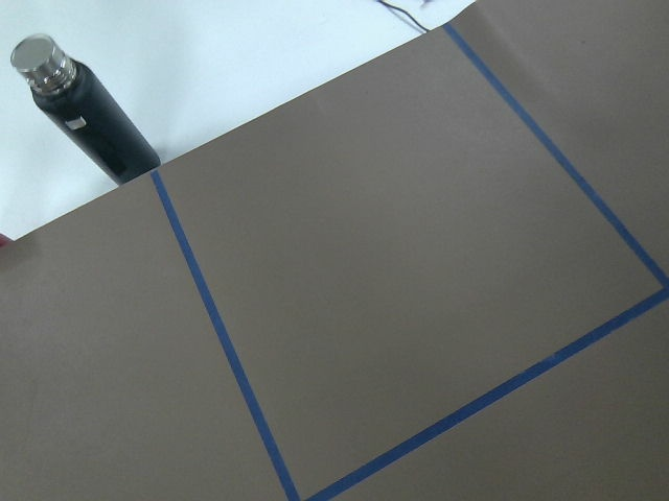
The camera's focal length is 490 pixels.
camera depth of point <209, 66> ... 75 centimetres
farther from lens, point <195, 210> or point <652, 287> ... point <195, 210>
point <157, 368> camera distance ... 48 centimetres
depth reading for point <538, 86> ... 56 centimetres
